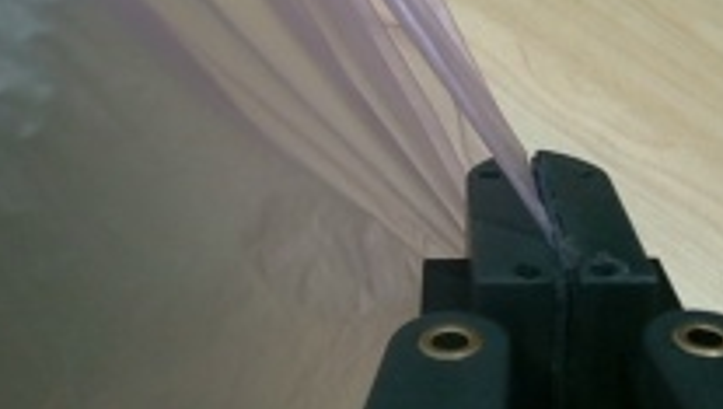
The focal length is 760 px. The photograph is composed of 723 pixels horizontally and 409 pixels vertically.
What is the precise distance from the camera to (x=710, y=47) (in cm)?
28.9

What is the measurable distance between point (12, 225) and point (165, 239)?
0.156 ft

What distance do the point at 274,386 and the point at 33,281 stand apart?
82 mm

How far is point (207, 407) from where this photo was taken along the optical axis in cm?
23.6

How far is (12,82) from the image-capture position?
0.27m

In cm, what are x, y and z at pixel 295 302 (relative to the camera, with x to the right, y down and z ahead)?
(-2.0, 3.0, 24.6)

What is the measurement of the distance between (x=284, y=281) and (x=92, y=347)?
2.34 inches

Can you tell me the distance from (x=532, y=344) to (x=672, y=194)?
0.20 m

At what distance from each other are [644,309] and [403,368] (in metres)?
0.03

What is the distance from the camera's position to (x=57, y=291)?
0.25 meters

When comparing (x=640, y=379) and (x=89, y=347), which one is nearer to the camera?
(x=640, y=379)

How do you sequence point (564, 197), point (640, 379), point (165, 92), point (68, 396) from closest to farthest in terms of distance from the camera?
point (640, 379) → point (564, 197) → point (68, 396) → point (165, 92)

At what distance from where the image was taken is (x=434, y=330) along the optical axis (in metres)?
0.07

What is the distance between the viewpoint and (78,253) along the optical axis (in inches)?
10.00

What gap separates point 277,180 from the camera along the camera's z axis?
0.852 feet

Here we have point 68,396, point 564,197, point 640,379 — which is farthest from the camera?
point 68,396

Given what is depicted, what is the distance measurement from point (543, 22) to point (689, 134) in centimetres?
7.9

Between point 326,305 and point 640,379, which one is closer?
point 640,379

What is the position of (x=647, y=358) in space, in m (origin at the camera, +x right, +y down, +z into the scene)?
(0.026, 0.014, 0.066)

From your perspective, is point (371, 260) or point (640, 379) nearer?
point (640, 379)

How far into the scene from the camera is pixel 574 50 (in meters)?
0.30

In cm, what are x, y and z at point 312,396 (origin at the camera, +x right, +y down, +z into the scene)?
(-1.3, 5.7, 23.5)

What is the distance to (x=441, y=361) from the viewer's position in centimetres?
6.8
